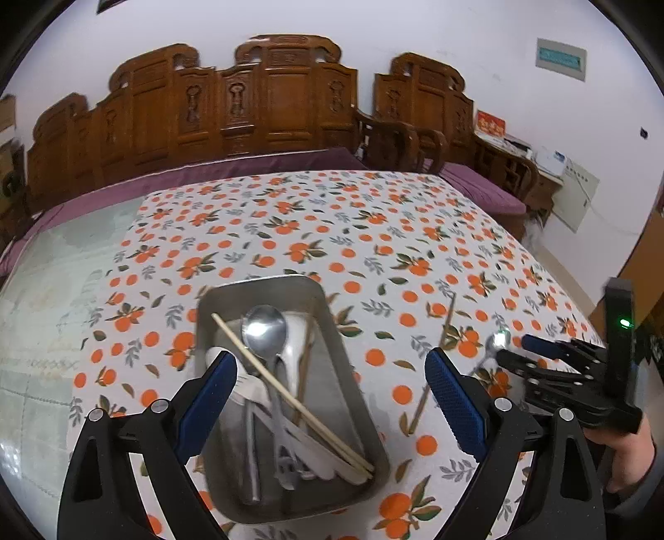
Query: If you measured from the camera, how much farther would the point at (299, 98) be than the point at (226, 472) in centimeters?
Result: About 84.2 cm.
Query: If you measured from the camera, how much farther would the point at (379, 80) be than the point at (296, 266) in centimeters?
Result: About 67.6 cm.
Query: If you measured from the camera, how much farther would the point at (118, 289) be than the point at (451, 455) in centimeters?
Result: About 10.2 cm.
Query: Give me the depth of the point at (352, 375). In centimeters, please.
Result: The point at (352, 375) sits about 19.1 cm away.
